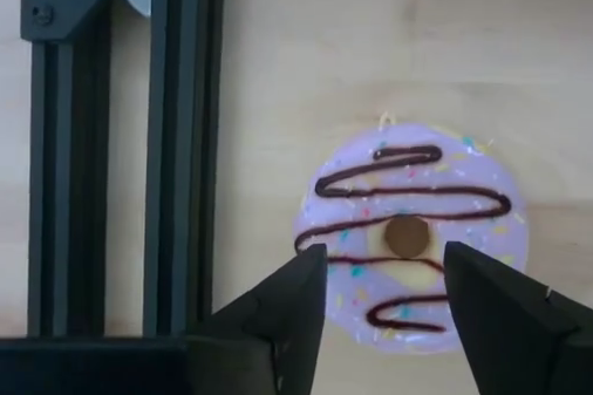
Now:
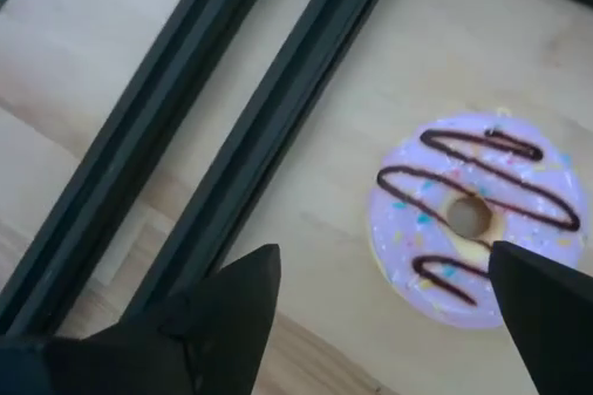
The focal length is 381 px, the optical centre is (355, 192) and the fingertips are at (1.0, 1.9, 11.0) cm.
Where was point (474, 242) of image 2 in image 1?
[419, 265]
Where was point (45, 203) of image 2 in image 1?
out of view
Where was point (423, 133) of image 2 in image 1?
[316, 184]
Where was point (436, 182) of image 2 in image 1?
[351, 229]
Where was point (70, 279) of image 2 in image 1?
out of view
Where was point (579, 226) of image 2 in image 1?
[511, 205]
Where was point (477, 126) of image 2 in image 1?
[362, 153]
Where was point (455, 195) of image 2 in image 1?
[378, 228]
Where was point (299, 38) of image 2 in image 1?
[158, 123]
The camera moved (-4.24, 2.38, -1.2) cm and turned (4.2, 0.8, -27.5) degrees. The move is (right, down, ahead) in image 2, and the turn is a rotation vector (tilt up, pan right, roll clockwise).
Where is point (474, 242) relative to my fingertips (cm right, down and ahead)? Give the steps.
Same point in image 1: (419, 265)
Lens distortion: small
With the camera's turn undone = (419, 265) rotated by (-4.2, -0.8, 27.5) degrees = (367, 314)
Disparity in x = 367 − 474 = -107 px
Pixels from centre = 367 − 355 = 12 px
Depth = (focal length × move right − pixels from centre × move ahead) ÷ disparity = (381 × (-4.24) − 12 × (-1.2)) ÷ (-107) = (-1615.44 − (-14.4)) ÷ (-107) = -1601.04 ÷ (-107) = 15.0 cm
Right of the camera = (x − centre x) × depth ÷ focal length = (474 − 355) × 15.0 ÷ 381 = 4.7 cm
Down from the camera = (y − centre y) × depth ÷ focal length = (242 − 192) × 15.0 ÷ 381 = 2.0 cm
From the fingertips = (right, down, depth) − fingertips = (4.7, 2.0, 15.0) − (1.0, 1.9, 11.0) = (3.7, 0.1, 4.0) cm
Between the fingers? no
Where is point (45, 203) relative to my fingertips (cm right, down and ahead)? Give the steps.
Same point in image 1: out of view, so can't triangulate
Depth ≈ 18.2 cm
Right of the camera ≈ -15.0 cm
Down from the camera ≈ 0.5 cm
From the fingertips = (right, down, depth) − fingertips = (-15.0, 0.5, 18.2) − (1.0, 1.9, 11.0) = (-16.0, -1.4, 7.2) cm
Between the fingers? no
